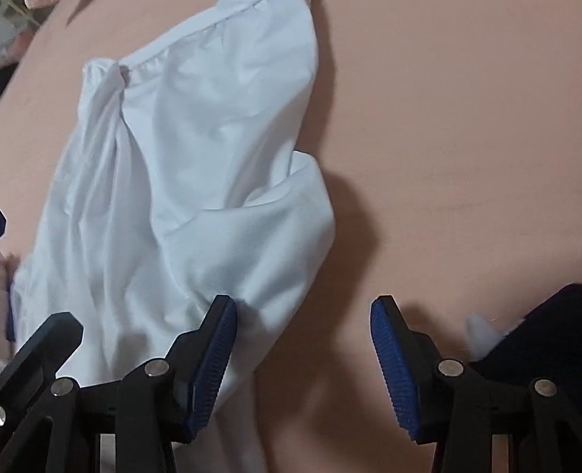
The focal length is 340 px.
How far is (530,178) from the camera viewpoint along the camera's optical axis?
12.7 centimetres

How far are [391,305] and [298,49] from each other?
6.17 inches

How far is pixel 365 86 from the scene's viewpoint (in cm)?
17.9

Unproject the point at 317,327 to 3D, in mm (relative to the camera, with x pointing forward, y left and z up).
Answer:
(154, -12, -43)

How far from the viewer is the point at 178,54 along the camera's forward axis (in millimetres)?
254

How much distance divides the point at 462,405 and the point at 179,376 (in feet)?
0.225

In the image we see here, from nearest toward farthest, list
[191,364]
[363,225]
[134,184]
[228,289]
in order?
[191,364] < [228,289] < [363,225] < [134,184]

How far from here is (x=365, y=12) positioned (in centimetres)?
19.5

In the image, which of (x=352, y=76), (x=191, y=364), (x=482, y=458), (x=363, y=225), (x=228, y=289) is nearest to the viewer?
(x=482, y=458)

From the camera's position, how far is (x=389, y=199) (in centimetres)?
15.6

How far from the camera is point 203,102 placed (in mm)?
215

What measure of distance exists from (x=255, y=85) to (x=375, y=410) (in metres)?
0.189

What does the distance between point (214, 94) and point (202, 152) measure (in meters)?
0.048

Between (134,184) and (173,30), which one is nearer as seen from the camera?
(134,184)

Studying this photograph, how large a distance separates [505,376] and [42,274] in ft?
1.079

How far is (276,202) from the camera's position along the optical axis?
12.9cm

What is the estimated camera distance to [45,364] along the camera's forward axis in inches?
3.58

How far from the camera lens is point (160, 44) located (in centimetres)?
29.8

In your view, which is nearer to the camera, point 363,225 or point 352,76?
point 363,225

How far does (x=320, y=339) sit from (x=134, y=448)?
0.361ft

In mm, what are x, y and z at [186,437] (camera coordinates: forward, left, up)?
(65, 24, -46)

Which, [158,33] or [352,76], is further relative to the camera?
[158,33]

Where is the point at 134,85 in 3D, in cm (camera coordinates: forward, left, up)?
(28.6, 15.9, 14.8)
